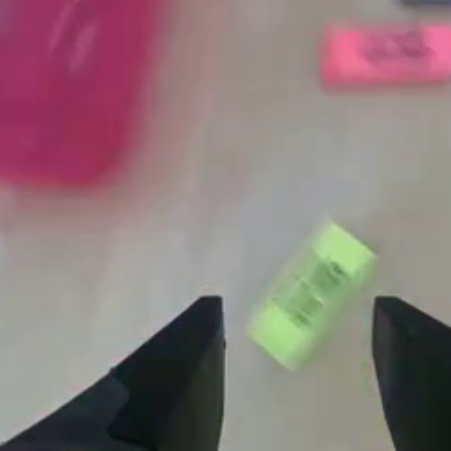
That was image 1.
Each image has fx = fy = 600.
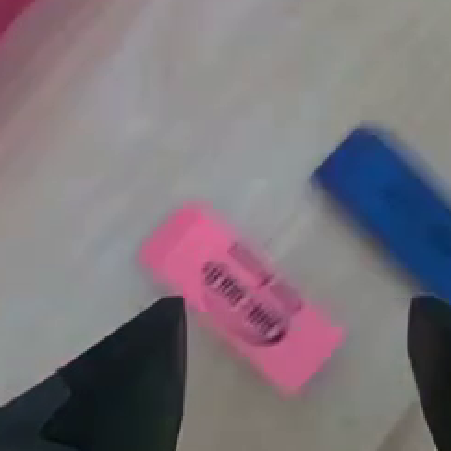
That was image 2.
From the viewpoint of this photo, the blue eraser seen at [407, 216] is 14.9 centimetres away.
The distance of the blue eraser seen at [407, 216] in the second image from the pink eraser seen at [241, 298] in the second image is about 4.6 centimetres.
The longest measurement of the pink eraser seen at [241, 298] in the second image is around 5.1 centimetres.
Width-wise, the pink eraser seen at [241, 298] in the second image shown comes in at 1.9 centimetres.
